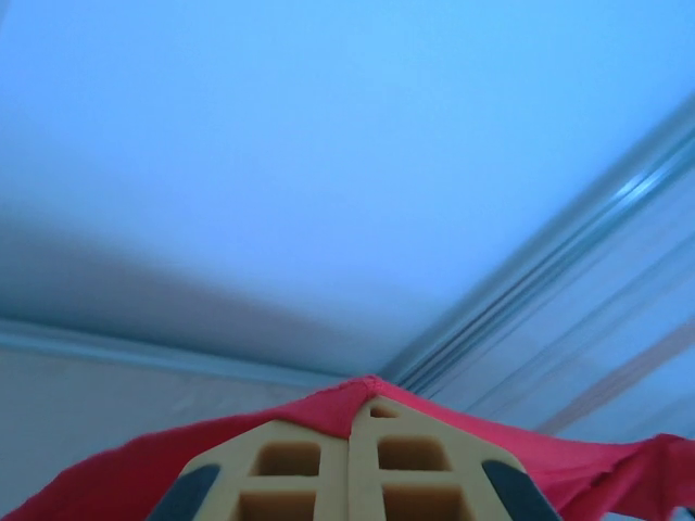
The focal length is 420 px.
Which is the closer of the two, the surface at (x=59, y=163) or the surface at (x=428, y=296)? surface at (x=59, y=163)
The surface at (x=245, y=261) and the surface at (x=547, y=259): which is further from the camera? surface at (x=547, y=259)
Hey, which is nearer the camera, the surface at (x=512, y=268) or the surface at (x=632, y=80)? surface at (x=632, y=80)
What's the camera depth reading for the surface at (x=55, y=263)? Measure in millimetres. 580
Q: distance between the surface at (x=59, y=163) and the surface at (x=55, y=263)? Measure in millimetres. 158
